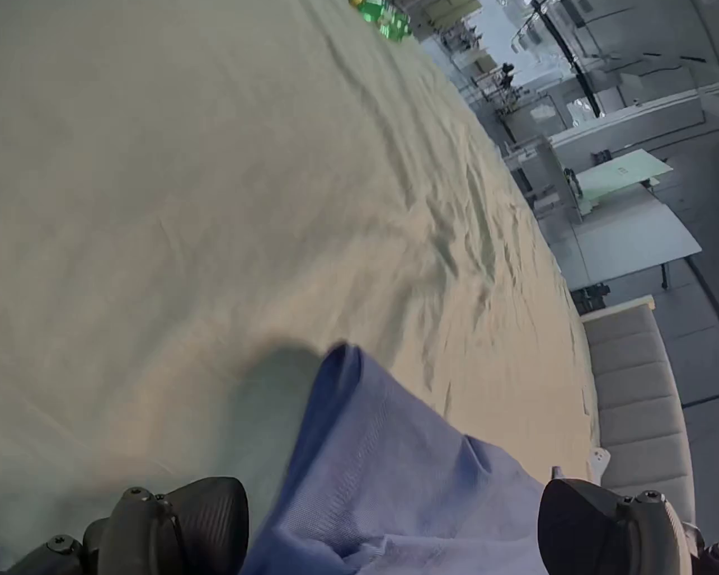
[request] What's the z-distance of point 132,479 from the camera?
[reply] 7.5 cm
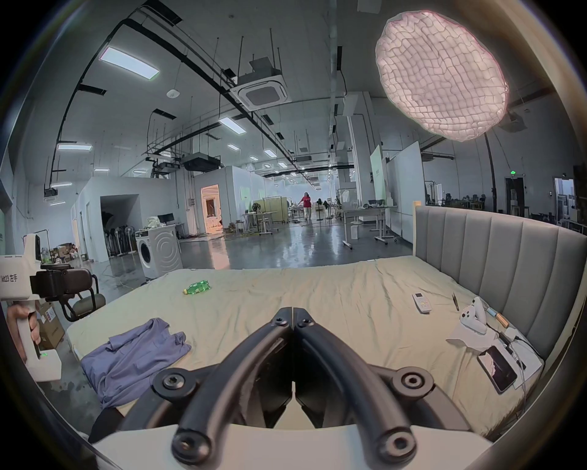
[request] What's the z-distance of point 240,241 from the camera?
[reply] 525.5 cm
